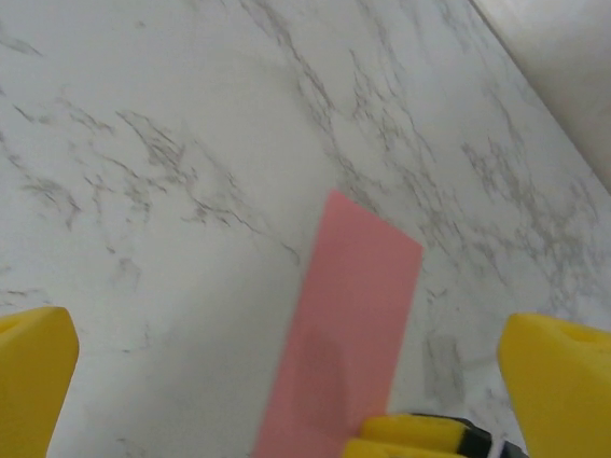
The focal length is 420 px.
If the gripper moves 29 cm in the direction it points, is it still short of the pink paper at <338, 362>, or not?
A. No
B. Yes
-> A.
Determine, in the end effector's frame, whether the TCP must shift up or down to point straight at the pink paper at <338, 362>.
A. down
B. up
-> A.
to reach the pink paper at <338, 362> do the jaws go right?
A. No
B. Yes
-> B.
